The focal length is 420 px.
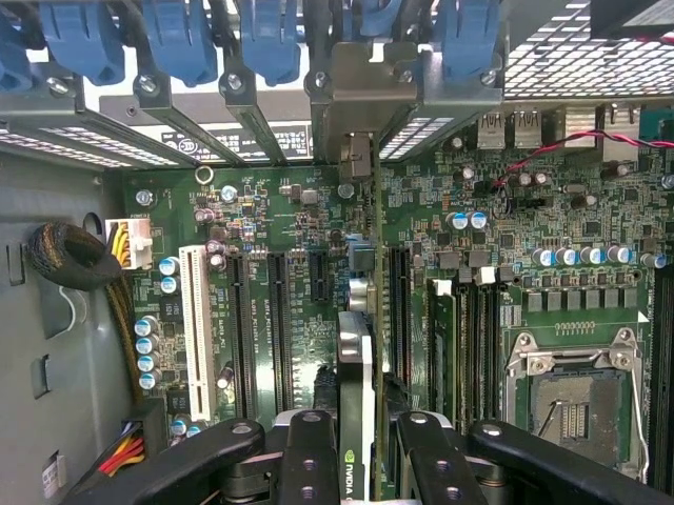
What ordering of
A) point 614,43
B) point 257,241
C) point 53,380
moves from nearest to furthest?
point 614,43 < point 53,380 < point 257,241

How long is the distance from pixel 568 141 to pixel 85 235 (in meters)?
0.211

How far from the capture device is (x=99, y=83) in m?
0.091

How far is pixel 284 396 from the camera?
0.215 m

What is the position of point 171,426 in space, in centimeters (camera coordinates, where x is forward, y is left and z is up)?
(20.9, 8.4, -8.6)

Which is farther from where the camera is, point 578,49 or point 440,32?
point 578,49

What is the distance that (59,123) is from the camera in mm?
103

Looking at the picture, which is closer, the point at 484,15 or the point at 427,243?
the point at 484,15

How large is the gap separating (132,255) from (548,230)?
0.669 feet

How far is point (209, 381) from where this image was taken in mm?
204

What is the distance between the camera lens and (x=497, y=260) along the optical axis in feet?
0.703

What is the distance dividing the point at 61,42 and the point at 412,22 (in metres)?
0.073

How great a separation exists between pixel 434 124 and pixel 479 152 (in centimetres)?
9.4

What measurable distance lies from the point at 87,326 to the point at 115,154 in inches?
3.10

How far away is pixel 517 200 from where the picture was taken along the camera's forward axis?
8.26 inches

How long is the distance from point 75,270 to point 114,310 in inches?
2.29

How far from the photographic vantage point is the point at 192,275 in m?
0.198

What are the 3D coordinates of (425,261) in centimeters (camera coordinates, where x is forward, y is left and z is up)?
(21.3, -4.6, -0.2)

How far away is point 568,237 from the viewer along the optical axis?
8.46 inches

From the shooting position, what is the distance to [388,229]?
21.1cm

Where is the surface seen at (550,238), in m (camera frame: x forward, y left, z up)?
(0.215, -0.111, 0.010)

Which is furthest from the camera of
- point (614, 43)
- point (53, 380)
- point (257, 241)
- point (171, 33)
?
point (257, 241)

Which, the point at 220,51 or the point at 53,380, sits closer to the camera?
the point at 220,51
